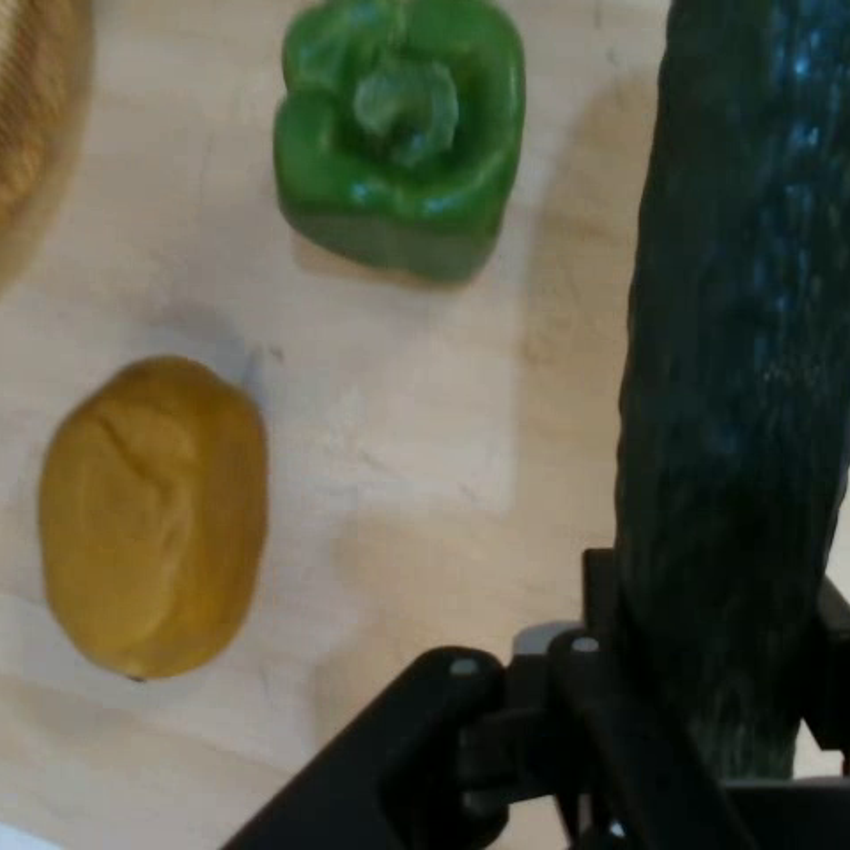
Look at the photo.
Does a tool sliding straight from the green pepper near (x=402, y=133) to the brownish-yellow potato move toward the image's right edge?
No.
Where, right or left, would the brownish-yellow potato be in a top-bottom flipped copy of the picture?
Left.
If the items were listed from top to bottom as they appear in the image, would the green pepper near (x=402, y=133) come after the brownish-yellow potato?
No.
